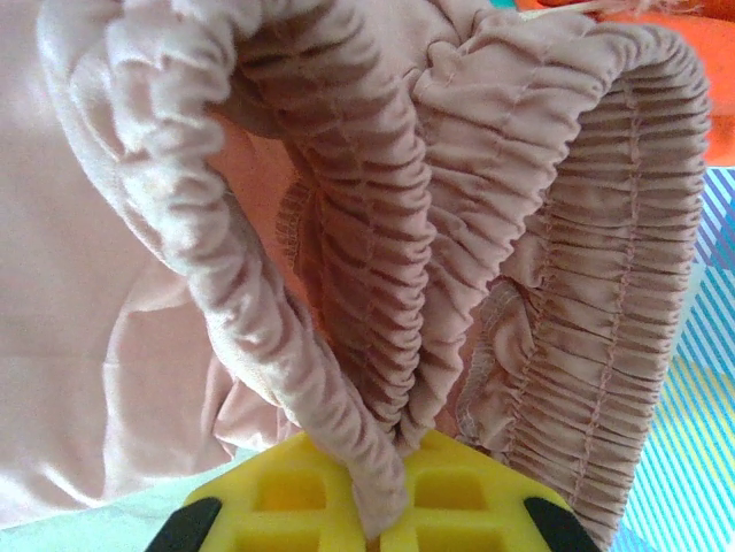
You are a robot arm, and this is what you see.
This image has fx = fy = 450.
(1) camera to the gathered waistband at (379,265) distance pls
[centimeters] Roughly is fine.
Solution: 7 cm
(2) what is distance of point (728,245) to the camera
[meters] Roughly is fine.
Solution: 0.40 m
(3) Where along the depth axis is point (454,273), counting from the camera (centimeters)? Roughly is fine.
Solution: 8 cm
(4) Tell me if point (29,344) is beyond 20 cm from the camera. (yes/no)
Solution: yes
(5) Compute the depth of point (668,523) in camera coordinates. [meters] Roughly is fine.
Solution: 0.41 m
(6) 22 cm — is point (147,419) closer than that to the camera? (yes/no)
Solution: no
